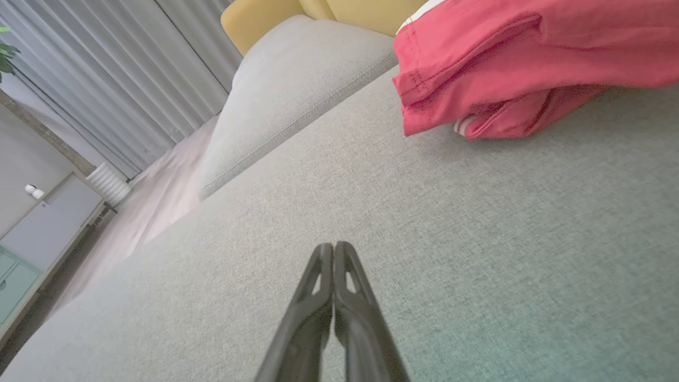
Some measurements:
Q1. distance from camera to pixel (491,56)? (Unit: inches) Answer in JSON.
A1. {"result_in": 7.4}

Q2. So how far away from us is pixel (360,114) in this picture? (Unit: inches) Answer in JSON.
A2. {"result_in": 14.2}

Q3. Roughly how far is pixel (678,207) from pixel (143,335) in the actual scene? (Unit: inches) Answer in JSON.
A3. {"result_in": 14.4}

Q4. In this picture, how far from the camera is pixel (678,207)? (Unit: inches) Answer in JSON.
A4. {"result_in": 5.4}

